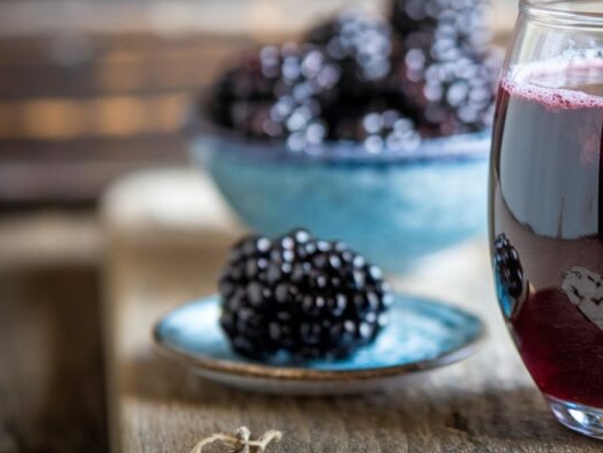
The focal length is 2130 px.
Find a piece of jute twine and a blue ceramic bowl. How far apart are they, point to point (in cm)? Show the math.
Piece of jute twine: at (236, 446), depth ~ 43.4 cm
Blue ceramic bowl: at (355, 191), depth ~ 54.9 cm
Gap across the image ~ 5.3 cm
Depth gap = 54.9 - 43.4 = 11.5 cm
Distance = sqrt(gap across the image**2 + depth gap**2) = sqrt(5.3**2 + 11.5**2) = 12.7 cm
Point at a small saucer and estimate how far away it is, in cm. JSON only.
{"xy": [353, 373], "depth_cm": 46.3}
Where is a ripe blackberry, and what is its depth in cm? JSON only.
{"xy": [300, 297], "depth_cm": 47.0}
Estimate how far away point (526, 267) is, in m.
0.43
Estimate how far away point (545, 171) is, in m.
0.43
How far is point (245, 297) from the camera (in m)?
0.47
